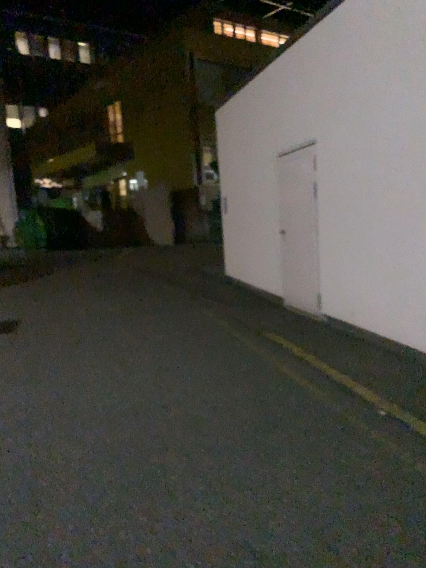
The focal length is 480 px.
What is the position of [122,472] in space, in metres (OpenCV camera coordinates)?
(-0.50, 1.07, 2.63)

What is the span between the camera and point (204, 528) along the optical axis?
2158mm

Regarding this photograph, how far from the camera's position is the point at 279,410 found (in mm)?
3404

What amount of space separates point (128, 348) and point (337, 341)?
2153 mm

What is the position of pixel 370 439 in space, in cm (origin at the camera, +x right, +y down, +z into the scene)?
(98, 100, 294)

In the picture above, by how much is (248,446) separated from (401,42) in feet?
11.0

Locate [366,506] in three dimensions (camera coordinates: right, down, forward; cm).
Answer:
(74, 109, 229)

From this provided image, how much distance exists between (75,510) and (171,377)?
1.84 meters

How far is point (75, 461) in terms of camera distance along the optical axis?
2.76 metres

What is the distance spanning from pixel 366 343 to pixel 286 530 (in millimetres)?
2865

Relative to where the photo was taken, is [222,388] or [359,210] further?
[359,210]

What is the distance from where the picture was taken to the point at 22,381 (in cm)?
412

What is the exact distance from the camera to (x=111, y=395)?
12.3 feet

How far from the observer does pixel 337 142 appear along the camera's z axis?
497 centimetres

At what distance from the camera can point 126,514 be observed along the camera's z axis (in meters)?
2.27

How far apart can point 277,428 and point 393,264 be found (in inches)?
77.6

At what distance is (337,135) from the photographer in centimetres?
497

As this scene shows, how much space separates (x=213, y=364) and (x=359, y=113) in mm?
2752

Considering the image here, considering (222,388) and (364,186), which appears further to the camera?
(364,186)

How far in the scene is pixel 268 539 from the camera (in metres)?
2.07

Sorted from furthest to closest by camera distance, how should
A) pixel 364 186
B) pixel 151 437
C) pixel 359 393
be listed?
pixel 364 186
pixel 359 393
pixel 151 437

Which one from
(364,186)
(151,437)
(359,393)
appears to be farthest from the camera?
(364,186)
